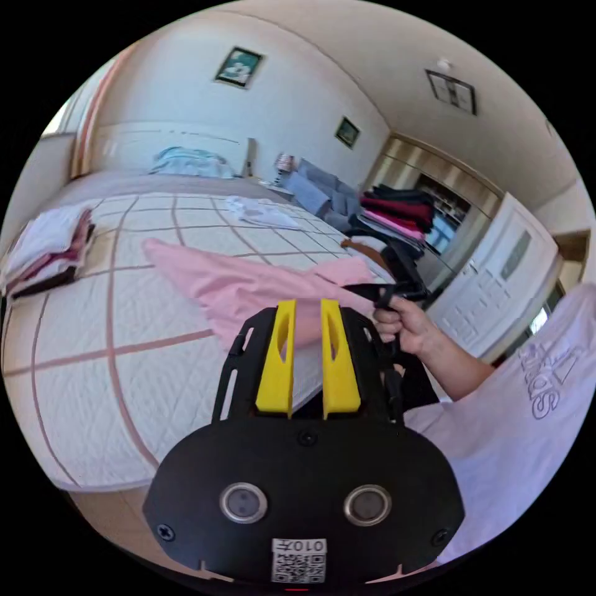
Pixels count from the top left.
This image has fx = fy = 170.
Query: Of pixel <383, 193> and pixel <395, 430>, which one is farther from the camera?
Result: pixel <383, 193>
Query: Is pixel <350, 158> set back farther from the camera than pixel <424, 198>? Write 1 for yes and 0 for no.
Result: 1
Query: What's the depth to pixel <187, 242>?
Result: approximately 0.464 meters
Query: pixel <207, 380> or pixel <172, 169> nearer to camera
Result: pixel <207, 380>
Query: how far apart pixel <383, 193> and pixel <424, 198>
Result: approximately 0.228 meters
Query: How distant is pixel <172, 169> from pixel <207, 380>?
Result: approximately 2.162 meters
